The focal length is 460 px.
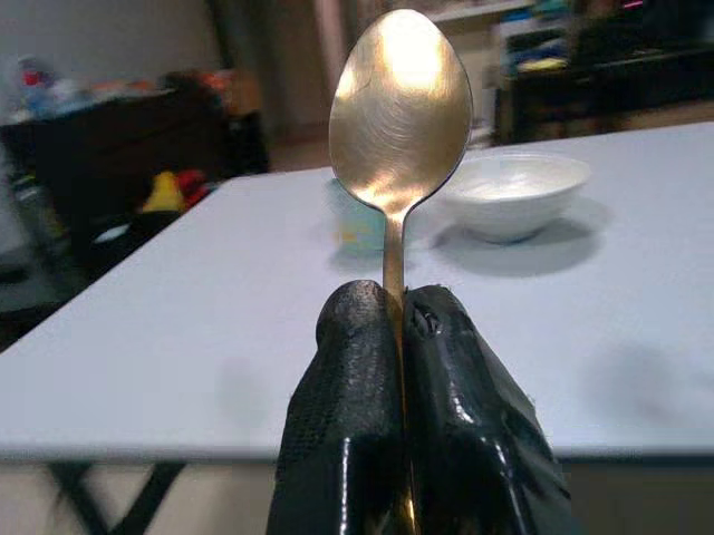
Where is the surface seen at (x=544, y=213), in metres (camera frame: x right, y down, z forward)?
(0.175, -0.053, 0.431)

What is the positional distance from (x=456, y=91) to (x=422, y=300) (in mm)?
63

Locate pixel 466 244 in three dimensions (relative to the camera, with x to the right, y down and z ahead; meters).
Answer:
(0.113, -0.027, 0.485)

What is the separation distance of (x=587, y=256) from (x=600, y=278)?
39 millimetres

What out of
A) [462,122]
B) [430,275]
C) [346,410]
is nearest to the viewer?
[346,410]

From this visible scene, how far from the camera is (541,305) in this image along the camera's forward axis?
371 millimetres

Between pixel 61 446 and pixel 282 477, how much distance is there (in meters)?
0.350

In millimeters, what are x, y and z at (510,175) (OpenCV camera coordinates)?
(171, -107, 518)

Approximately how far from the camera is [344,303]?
0.282ft

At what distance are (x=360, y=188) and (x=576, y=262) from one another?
359mm

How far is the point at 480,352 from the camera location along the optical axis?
2.74 inches

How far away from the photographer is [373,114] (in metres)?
0.124

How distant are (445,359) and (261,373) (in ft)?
1.010

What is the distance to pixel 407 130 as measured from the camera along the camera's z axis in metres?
0.121

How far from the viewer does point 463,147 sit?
11.9 centimetres

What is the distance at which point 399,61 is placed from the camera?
0.122 meters

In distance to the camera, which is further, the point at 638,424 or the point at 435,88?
the point at 638,424

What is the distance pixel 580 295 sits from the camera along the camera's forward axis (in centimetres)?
37.4

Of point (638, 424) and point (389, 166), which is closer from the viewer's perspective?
point (389, 166)

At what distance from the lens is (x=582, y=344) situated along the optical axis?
0.321 m

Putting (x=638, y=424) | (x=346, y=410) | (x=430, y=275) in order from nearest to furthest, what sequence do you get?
1. (x=346, y=410)
2. (x=638, y=424)
3. (x=430, y=275)

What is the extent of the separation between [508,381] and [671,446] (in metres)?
0.241

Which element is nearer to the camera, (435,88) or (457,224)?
(435,88)
